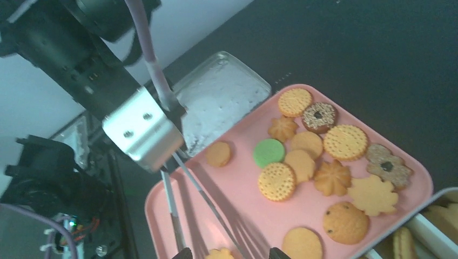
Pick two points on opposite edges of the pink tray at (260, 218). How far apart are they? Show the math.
Actual size ~ 20.2 cm
Edge pixels: (236, 237), (373, 131)
Size in pixels = sqrt((373 - 236)**2 + (237 - 131)**2) = 173 px
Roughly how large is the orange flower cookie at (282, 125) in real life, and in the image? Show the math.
Actual size ~ 3.3 cm
Edge pixels: (277, 139), (287, 117)
Size in pixels = sqrt((287 - 277)**2 + (139 - 117)**2) = 24 px
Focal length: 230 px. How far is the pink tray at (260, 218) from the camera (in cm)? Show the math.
Distance = focal length * actual size / size in pixels = 230 * 20.2 / 173 = 26.9 cm
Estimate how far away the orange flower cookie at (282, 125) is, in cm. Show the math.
Distance = focal length * actual size / size in pixels = 230 * 3.3 / 24 = 31.6 cm
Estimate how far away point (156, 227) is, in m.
0.32
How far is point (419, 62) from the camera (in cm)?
29.8
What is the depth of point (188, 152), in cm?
37.5
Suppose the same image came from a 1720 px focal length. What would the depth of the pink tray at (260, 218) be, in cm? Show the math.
Distance = focal length * actual size / size in pixels = 1720 * 20.2 / 173 = 200.8 cm
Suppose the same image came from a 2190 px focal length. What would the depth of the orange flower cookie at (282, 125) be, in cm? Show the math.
Distance = focal length * actual size / size in pixels = 2190 * 3.3 / 24 = 301.1 cm
